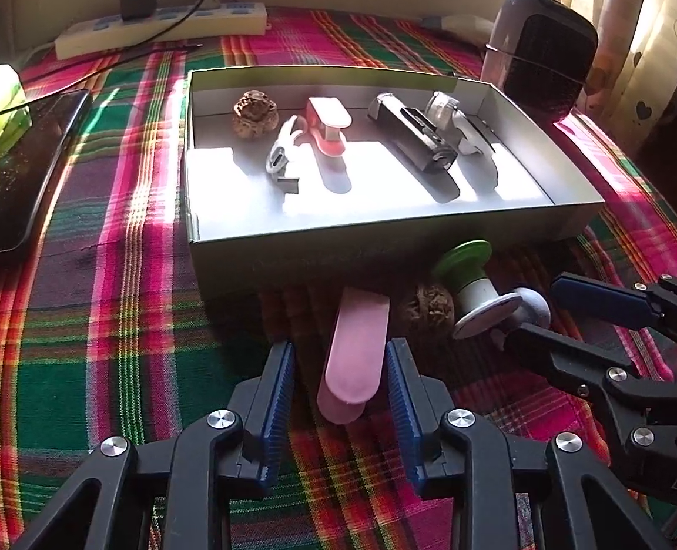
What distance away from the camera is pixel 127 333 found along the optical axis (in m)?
0.127

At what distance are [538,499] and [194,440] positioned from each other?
8.0 cm

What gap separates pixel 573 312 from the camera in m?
0.176

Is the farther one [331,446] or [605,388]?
[331,446]

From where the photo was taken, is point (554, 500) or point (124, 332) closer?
point (554, 500)

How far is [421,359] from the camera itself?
0.145 metres

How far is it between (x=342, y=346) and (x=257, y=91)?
0.182 meters

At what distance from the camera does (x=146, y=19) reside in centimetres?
28.6

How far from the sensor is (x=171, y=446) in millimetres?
72

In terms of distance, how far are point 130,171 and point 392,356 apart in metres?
0.175

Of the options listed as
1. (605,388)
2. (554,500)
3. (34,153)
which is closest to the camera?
(554,500)

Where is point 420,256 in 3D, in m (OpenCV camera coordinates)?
(0.037, -0.008, 0.161)

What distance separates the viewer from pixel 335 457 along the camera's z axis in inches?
4.59

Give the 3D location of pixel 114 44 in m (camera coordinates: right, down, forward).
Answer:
(-0.248, -0.250, 0.282)

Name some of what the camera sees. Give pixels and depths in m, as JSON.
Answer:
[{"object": "plaid cloth", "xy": [44, 328], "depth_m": 0.118}]

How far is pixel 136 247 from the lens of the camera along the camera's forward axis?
150 millimetres

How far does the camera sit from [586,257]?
205mm

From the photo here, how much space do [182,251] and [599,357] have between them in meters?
0.175
